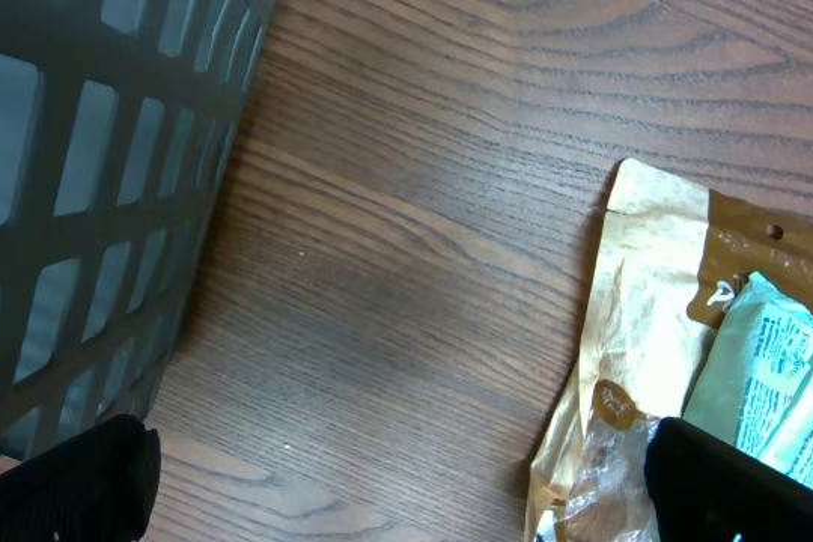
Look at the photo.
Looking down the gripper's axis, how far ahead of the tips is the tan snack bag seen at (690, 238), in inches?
Approx. 5.1 inches.

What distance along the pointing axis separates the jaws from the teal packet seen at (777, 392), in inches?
Approx. 3.2 inches.

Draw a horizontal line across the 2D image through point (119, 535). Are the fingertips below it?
No.

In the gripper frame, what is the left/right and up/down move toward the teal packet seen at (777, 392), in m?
Right by 0.157 metres and down by 0.056 metres.

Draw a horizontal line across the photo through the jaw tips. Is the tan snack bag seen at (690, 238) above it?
Yes.

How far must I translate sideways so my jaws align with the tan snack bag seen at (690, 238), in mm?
Right by 135 millimetres.

